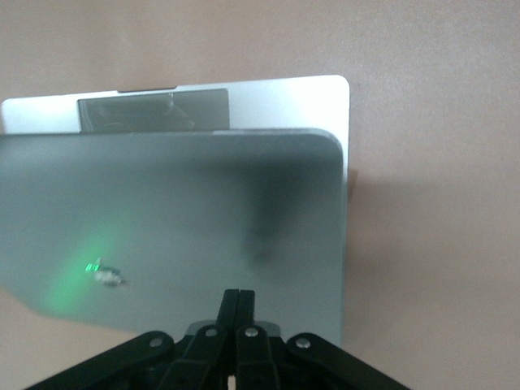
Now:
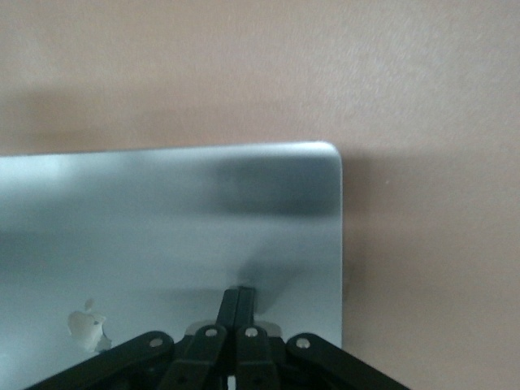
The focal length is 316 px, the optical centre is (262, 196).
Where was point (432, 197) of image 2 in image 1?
[413, 115]
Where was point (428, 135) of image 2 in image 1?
[411, 69]
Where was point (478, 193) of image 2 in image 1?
[445, 111]
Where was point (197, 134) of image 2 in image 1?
[246, 71]
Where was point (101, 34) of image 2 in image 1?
out of view
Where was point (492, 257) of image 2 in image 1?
[455, 159]
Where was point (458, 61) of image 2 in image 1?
[433, 16]
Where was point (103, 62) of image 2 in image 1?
[180, 19]
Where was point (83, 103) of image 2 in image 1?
[163, 50]
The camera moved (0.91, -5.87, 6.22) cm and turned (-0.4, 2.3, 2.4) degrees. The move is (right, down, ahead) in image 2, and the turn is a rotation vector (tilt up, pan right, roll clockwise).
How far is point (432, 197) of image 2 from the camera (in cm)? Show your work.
In image 1: (413, 115)
Lens distortion: small
Without the rotation = (413, 115) rotated by (0.4, -2.3, -2.4) degrees = (394, 108)
Disparity in y = 108 - 197 = -89 px
Pixels from centre = 108 - 196 = -88 px
Depth = (focal length * move down - pixels from centre * move ahead) / disparity = (316 * (-5.87) - (-88) * 6.22) / (-89) = (-1854.92 - (-547.36)) / (-89) = -1307.56 / (-89) = 14.7 cm
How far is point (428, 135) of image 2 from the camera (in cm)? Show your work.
In image 1: (411, 69)
Lens distortion: small
Without the rotation = (411, 69) rotated by (0.4, -2.3, -2.4) degrees = (391, 63)
Disparity in y = 63 - 135 = -72 px
Pixels from centre = 63 - 196 = -133 px
Depth = (focal length * move down - pixels from centre * move ahead) / disparity = (316 * (-5.87) - (-133) * 6.22) / (-72) = (-1854.92 - (-827.26)) / (-72) = -1027.66 / (-72) = 14.3 cm
